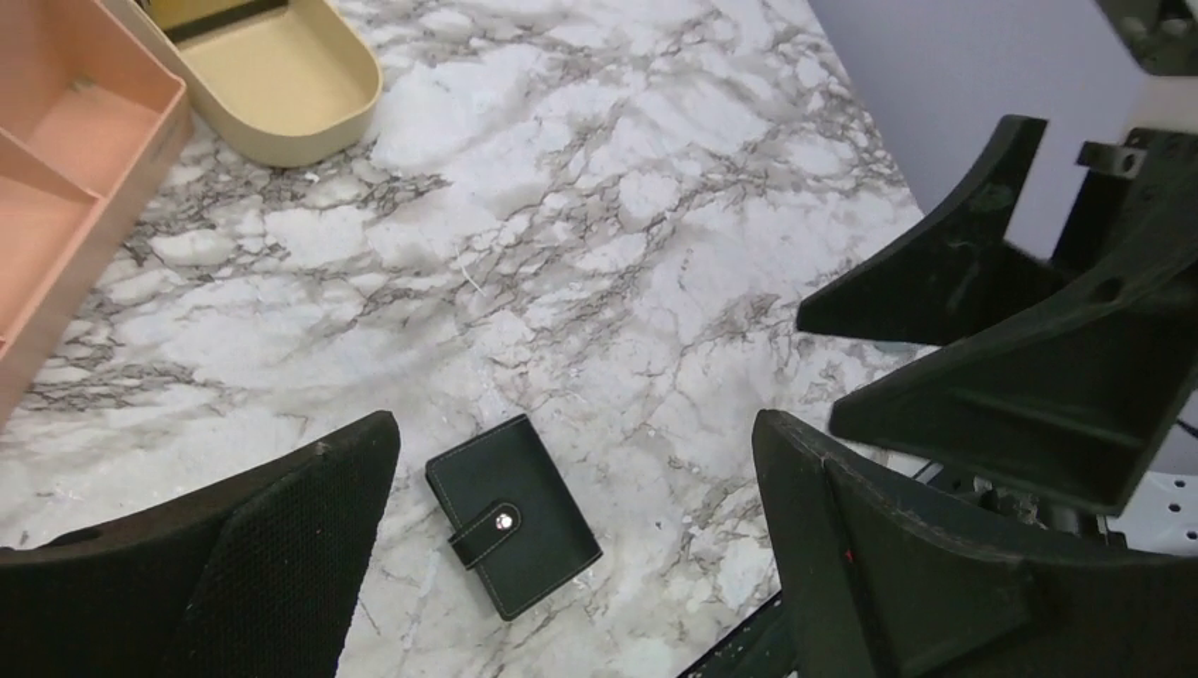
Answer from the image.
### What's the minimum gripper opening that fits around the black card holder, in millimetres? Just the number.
78

